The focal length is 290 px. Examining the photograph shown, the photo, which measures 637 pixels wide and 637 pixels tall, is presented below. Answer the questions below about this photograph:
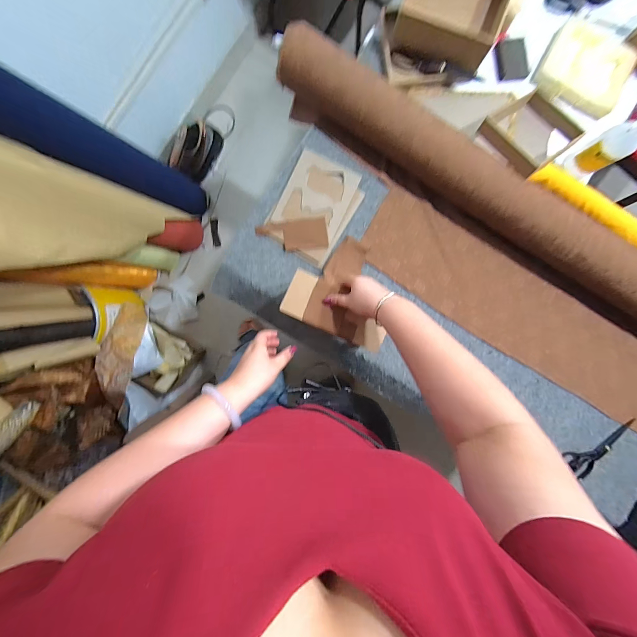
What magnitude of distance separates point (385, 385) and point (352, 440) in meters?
0.53

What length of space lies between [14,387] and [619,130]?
1.78m

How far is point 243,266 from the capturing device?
29.34 inches

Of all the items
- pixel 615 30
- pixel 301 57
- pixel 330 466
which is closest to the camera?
pixel 330 466

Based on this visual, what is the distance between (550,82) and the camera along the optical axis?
2.409 ft

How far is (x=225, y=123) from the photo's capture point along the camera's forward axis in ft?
4.55

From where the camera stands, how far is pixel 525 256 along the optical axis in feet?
2.50

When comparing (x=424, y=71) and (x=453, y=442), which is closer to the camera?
(x=453, y=442)

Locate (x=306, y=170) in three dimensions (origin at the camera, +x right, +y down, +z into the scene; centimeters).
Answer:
(-2.9, -36.5, 72.2)

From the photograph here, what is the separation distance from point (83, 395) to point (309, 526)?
1.23 m

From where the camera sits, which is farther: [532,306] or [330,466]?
[532,306]

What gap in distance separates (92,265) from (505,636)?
133.6 centimetres

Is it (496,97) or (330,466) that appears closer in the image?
(330,466)

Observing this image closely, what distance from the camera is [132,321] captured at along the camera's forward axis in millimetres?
1203

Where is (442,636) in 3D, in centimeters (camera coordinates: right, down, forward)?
(6.0, 15.5, 14.2)

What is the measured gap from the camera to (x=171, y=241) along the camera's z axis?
47.13 inches

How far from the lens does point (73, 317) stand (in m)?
1.05

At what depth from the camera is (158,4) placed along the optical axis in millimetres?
946

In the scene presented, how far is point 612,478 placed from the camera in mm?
782

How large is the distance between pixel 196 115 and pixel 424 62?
3.449 ft

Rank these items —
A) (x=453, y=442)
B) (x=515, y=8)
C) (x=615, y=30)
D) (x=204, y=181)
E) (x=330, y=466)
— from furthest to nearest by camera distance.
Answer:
(x=204, y=181), (x=615, y=30), (x=515, y=8), (x=453, y=442), (x=330, y=466)

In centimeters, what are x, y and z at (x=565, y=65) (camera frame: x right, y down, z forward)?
(61.9, -63.4, 73.3)

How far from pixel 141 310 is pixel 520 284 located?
4.544 feet
